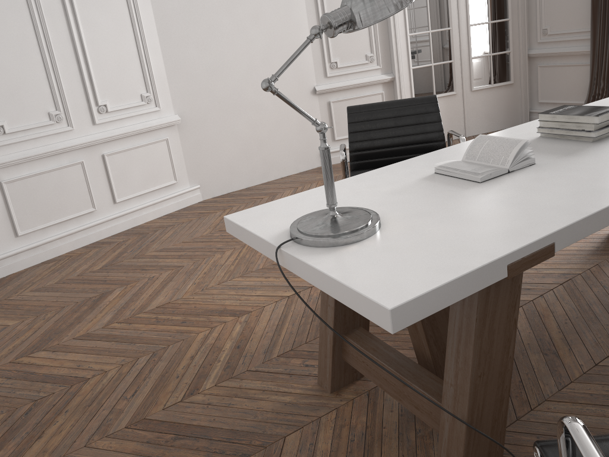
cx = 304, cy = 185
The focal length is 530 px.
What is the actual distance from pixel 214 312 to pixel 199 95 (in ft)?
8.04

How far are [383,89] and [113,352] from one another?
386 cm

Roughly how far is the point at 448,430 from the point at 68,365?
5.95 feet

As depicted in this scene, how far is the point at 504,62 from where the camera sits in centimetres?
569

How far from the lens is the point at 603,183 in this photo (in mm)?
1607

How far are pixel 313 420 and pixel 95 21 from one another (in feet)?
11.2

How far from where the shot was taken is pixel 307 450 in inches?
68.5

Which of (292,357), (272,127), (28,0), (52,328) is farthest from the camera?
(272,127)

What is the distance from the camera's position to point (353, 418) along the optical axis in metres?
1.85

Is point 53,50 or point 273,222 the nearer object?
point 273,222

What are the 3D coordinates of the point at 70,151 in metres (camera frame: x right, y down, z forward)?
(-1.77, -0.26, 3.97)

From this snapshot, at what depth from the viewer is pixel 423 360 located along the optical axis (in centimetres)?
185

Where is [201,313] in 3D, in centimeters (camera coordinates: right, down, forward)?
(-54, 67, 275)

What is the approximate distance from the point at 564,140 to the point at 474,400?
4.02 ft

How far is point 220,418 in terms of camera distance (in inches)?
76.8

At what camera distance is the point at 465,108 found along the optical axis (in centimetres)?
568

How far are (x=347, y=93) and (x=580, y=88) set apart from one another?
2399 mm

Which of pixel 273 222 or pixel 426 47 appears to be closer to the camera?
pixel 273 222

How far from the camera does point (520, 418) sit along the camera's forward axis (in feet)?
5.73

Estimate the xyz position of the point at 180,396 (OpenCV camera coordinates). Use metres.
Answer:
(-0.50, 0.85, 2.11)

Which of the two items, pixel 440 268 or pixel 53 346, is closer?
pixel 440 268

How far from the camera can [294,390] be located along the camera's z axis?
6.72ft

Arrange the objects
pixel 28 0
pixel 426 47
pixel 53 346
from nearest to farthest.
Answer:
1. pixel 53 346
2. pixel 28 0
3. pixel 426 47
